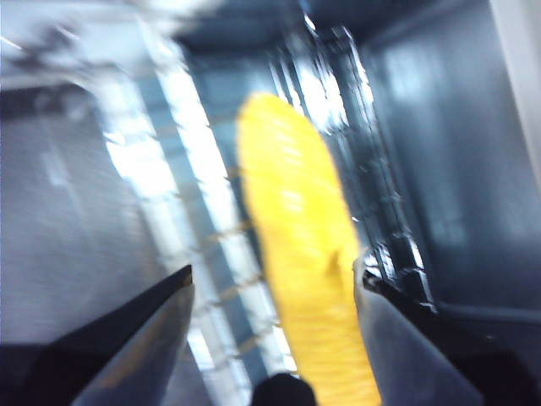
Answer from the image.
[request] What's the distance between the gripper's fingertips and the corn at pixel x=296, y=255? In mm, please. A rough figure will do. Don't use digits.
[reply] thirty-six millimetres
